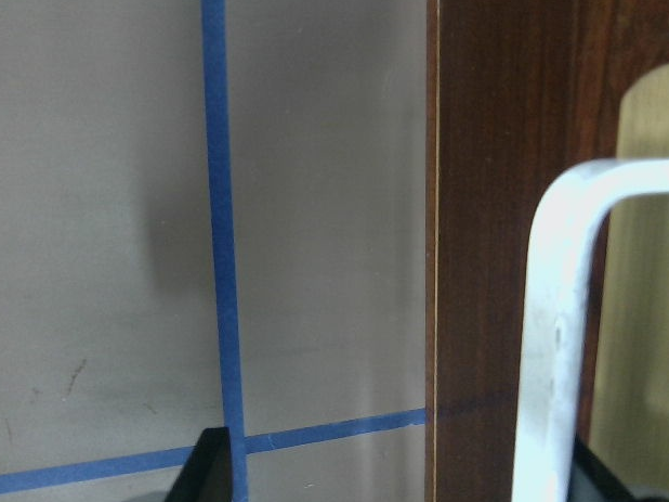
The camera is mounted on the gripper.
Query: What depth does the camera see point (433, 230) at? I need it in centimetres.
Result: around 26.2 centimetres
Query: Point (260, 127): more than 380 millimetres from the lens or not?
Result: no
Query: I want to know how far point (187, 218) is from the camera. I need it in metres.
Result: around 0.235 metres
